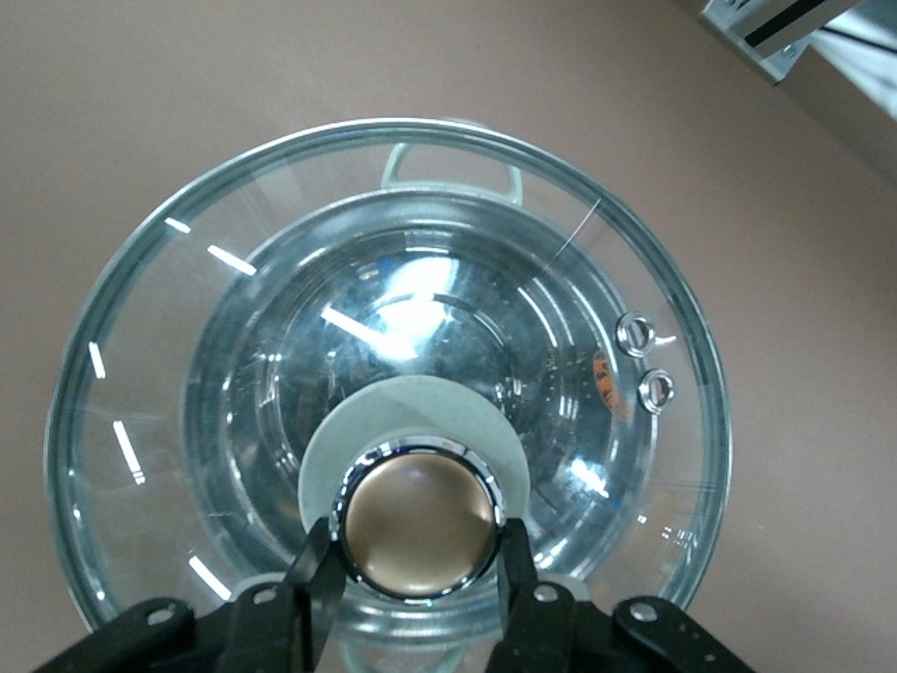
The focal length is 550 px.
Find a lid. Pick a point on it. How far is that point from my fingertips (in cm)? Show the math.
Where the fingertips would meet: pixel (418, 547), depth: about 16.4 cm
Lid: pixel (353, 255), depth: about 21.7 cm
Forward = object depth - fingertip depth = 21.7 - 16.4 = 5.3 cm
Right of the fingertips: about -2.9 cm
Down from the fingertips: about -9.7 cm
Total distance = sqrt(forward^2 + right^2 + down^2) = sqrt(5.3^2 + (-2.9)^2 + (-9.7)^2) = 11.4 cm
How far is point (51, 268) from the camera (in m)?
0.370
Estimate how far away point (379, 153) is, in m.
0.204
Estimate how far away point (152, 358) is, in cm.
20.3
